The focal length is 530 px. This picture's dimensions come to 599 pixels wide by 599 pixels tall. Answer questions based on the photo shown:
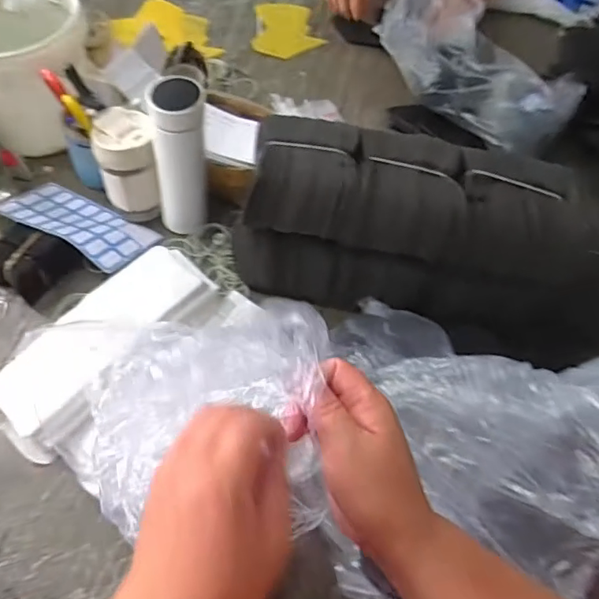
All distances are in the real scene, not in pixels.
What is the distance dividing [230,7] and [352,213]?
2.223 ft

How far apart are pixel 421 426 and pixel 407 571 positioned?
153 millimetres

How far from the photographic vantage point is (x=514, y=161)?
62.3 cm

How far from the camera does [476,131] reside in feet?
2.738

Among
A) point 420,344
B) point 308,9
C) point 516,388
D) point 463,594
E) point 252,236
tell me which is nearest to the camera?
point 463,594

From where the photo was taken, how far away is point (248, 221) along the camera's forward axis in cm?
60.3

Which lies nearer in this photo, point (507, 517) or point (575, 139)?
point (507, 517)

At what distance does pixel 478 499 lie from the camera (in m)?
0.480

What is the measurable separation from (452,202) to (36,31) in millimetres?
636

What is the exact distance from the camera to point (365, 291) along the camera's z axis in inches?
26.21

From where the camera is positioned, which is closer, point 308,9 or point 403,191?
point 403,191

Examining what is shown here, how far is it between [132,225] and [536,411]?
1.798 ft

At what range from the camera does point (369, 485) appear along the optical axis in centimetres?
32.5

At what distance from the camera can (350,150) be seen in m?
0.611

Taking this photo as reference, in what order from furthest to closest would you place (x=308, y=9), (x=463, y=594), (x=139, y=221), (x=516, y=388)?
(x=308, y=9)
(x=139, y=221)
(x=516, y=388)
(x=463, y=594)

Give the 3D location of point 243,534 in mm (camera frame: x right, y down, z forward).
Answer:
(-29, 115, 276)

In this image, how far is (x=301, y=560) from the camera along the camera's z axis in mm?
566

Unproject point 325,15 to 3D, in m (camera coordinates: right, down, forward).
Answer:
(0.051, -0.562, 1.006)

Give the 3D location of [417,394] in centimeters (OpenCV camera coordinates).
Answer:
(9.4, 7.5, 45.8)

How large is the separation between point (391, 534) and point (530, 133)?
68.0cm

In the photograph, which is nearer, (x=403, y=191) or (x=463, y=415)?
(x=463, y=415)

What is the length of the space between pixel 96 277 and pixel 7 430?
210mm

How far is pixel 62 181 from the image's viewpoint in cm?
76.2
